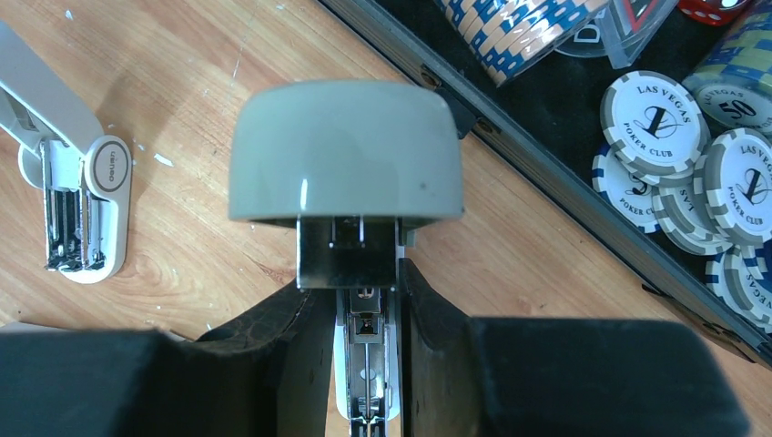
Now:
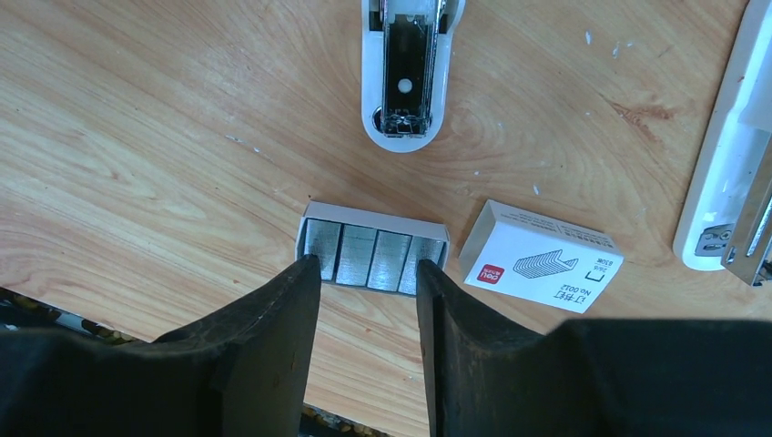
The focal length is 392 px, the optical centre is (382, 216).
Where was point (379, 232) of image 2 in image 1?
hidden
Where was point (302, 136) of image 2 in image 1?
[19, 262]
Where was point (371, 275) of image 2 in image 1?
hidden
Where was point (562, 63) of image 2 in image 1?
[215, 230]
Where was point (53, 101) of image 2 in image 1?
out of view
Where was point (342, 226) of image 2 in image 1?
hidden
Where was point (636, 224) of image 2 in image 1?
hidden
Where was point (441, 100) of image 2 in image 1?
[110, 247]
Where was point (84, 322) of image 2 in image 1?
out of view
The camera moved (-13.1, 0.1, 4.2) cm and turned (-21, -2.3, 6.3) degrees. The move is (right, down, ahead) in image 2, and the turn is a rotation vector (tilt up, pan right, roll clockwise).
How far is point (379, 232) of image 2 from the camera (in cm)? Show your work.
Match in image 1: hidden, so can't triangulate
Estimated depth ~ 14.2 cm
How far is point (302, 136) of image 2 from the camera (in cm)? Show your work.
Match in image 1: (19, 262)
Lens distortion: small
Without the rotation = (19, 262) rotated by (21, 2.3, -6.3) degrees = (44, 156)
Parallax in x = 44 - 302 = -258 px
Pixels from centre = 44 - 382 = -338 px
Depth = (focal length * move right - pixels from centre * move ahead) / parallax = (392 * (-13.1) - (-338) * 4.2) / (-258) = (-5135.2 - (-1419.6)) / (-258) = -3715.6 / (-258) = 14.4 cm
